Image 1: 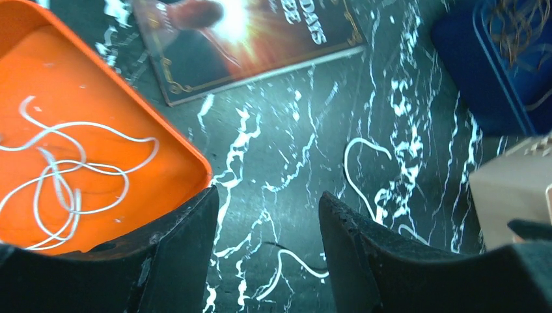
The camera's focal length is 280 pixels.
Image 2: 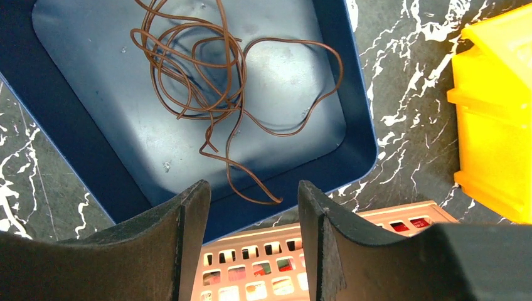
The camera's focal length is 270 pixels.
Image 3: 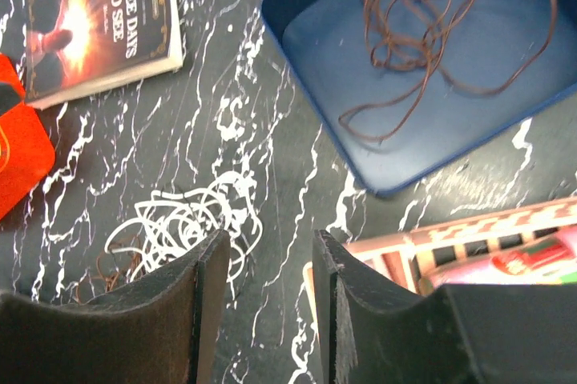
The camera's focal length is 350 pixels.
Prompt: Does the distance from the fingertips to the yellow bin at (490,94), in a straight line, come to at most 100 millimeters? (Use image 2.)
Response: No.

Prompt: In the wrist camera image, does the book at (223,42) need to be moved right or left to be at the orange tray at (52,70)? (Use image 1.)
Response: left

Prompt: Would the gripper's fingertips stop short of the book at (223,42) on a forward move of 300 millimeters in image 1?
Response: No.

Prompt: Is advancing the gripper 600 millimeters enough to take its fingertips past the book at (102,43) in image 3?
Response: Yes.

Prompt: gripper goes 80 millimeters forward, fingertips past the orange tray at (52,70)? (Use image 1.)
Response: No.

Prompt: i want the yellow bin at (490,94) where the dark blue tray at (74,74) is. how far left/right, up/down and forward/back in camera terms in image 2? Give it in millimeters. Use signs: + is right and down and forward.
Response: (-301, -11, -11)

